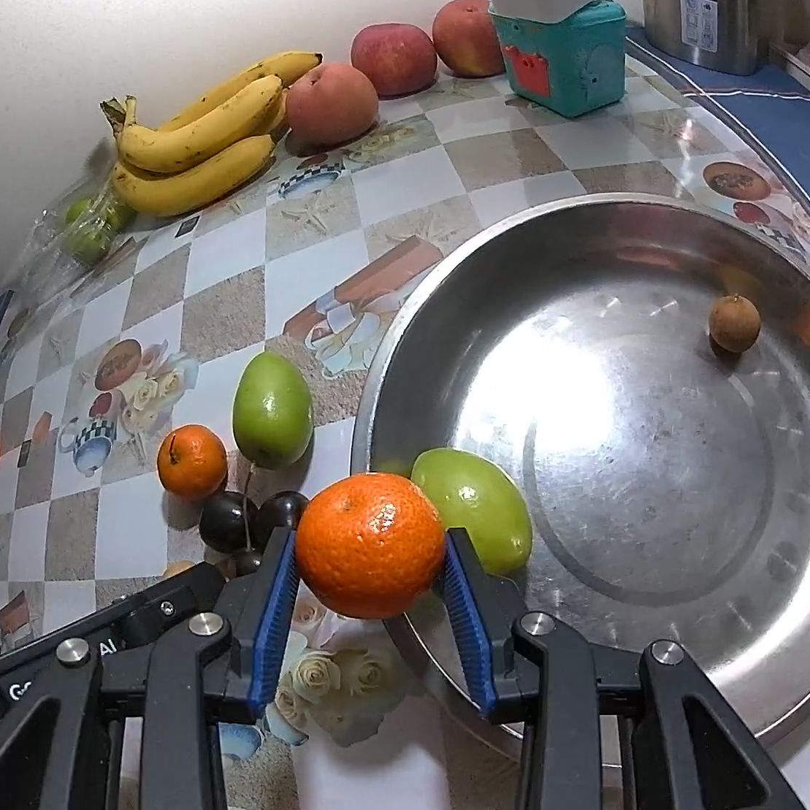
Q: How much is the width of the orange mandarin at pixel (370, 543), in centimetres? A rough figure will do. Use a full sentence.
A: The physical width of the orange mandarin at pixel (370, 543) comes out to 4 cm.
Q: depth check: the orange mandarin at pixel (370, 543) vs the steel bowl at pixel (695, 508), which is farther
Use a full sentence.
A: Seen from the camera, of the orange mandarin at pixel (370, 543) and the steel bowl at pixel (695, 508) the further one is the steel bowl.
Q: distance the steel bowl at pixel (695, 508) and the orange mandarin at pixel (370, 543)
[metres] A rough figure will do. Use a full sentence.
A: As the crow flies, the steel bowl at pixel (695, 508) to the orange mandarin at pixel (370, 543) is 0.13 m.
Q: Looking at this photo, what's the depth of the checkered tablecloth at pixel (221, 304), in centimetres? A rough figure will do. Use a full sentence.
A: The distance between the lens and the checkered tablecloth at pixel (221, 304) is 27 cm.
